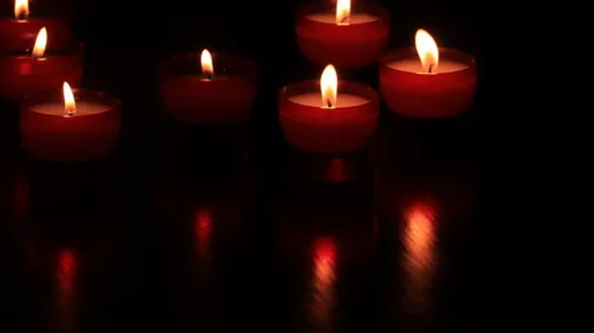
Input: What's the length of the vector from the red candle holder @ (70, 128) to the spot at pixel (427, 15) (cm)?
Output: approximately 36.5 cm
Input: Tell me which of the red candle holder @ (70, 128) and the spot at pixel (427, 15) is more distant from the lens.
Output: the spot at pixel (427, 15)
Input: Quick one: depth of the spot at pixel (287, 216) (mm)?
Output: approximately 986 mm
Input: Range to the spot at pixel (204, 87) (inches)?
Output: approximately 42.1 in
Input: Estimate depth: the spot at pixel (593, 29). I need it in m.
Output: approximately 1.285 m
